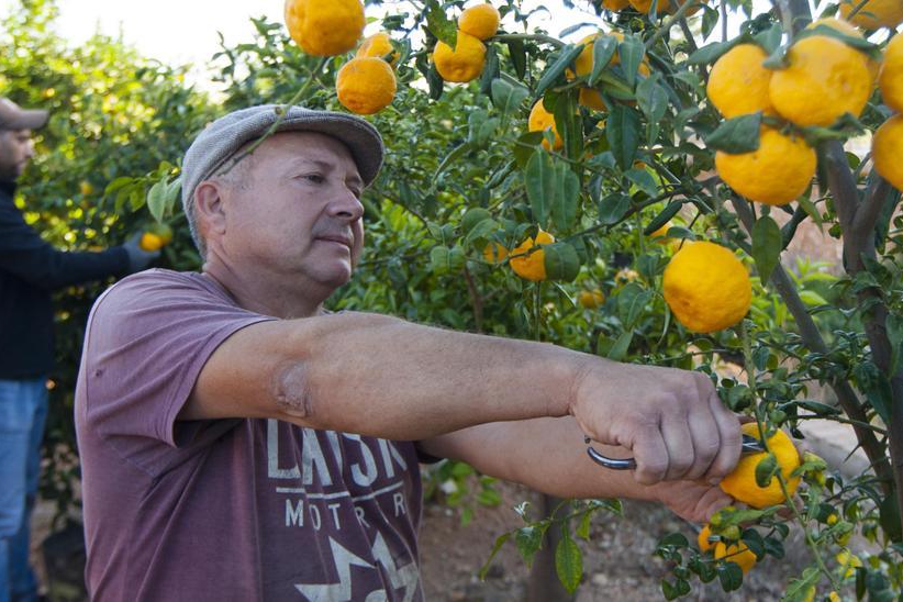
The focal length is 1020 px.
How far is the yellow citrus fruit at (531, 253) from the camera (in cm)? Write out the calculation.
Edge pixels: (542, 230), (531, 281)
True span ≈ 6.4 cm
Span in the image = √((542 − 531)² + (281 − 230)²) = 52 px
Depth = focal length × true span / span in the image = 1020 × 6.4 / 52 = 125.5 cm
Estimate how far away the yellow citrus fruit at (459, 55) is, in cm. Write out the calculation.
Edge pixels: (431, 57), (485, 57)
True span ≈ 6.0 cm
Span in the image = 485 − 431 = 54 px
Depth = focal length × true span / span in the image = 1020 × 6.0 / 54 = 113.3 cm
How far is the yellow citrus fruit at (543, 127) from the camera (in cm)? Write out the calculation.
Edge pixels: (531, 109), (561, 148)
True span ≈ 6.1 cm
Span in the image = √((561 − 531)² + (148 − 109)²) = 49 px
Depth = focal length × true span / span in the image = 1020 × 6.1 / 49 = 127.0 cm
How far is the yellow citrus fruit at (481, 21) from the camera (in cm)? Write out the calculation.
Edge pixels: (457, 22), (500, 21)
True span ≈ 4.8 cm
Span in the image = √((500 − 457)² + (22 − 21)²) = 43 px
Depth = focal length × true span / span in the image = 1020 × 4.8 / 43 = 113.9 cm
